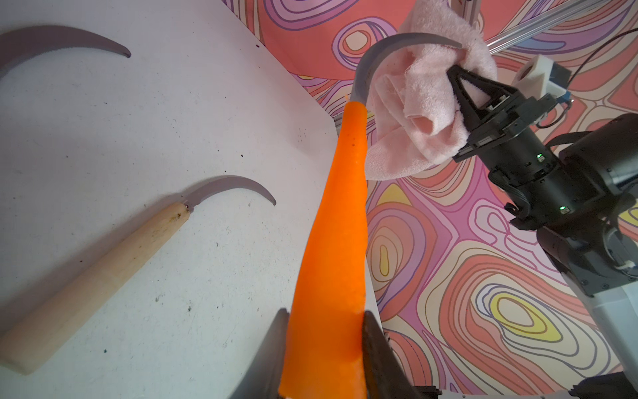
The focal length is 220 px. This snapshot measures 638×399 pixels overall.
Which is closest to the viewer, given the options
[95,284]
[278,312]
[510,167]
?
[278,312]

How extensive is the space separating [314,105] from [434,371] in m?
0.818

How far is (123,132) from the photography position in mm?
200

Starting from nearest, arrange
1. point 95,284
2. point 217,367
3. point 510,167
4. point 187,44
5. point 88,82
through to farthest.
point 95,284 → point 88,82 → point 217,367 → point 510,167 → point 187,44

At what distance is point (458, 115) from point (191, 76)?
337mm

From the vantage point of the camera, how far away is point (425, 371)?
65.9cm

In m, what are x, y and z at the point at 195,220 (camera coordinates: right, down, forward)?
(-0.134, 0.024, 0.239)

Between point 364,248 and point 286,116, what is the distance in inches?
17.78

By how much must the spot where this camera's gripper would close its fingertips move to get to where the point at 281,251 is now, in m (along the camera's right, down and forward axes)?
(-0.062, 0.033, 0.259)

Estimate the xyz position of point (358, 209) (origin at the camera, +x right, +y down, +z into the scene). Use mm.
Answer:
(18, 6, 103)

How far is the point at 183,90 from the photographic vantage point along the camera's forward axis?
271mm

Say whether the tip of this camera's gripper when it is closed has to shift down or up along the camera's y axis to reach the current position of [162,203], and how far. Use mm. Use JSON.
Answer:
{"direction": "up", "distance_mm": 43}

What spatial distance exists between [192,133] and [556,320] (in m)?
0.865

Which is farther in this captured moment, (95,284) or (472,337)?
(472,337)

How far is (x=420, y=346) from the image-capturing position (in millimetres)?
672

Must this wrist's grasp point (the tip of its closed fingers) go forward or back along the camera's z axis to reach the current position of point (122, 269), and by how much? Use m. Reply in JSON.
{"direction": "forward", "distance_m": 0.062}

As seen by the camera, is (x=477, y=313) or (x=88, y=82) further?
(x=477, y=313)

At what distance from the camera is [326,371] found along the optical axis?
6.7cm

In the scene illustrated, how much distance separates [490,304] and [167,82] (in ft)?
2.731

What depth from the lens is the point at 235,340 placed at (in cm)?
24.3

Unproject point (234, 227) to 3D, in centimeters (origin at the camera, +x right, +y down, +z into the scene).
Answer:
(-10.9, 3.8, 28.3)

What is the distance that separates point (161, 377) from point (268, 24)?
58.1 centimetres

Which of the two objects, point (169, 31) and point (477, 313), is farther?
point (477, 313)

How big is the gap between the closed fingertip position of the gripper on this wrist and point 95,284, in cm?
15.4

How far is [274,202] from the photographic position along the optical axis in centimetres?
37.2

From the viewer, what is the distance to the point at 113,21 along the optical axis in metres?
0.218

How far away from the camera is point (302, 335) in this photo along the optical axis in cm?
7.5
